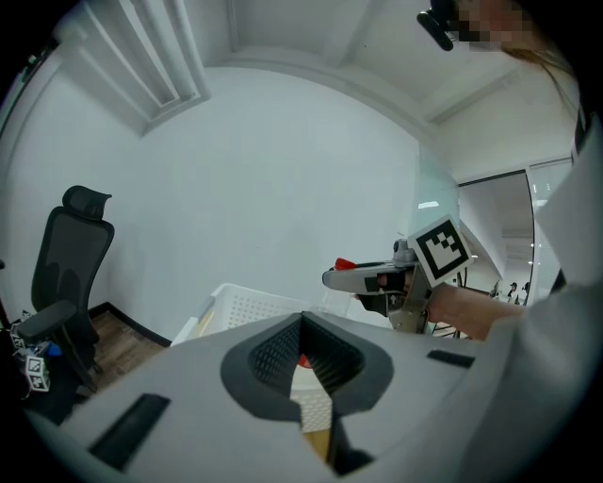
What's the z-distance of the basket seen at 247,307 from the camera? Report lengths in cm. 34.4 centimetres
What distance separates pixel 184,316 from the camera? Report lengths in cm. 75.6 centimetres
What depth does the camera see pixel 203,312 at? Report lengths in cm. 19.4 centimetres
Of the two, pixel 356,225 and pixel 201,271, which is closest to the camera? pixel 201,271
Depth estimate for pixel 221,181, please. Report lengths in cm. 79.3 centimetres
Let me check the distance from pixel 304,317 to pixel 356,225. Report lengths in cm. 96.9 centimetres
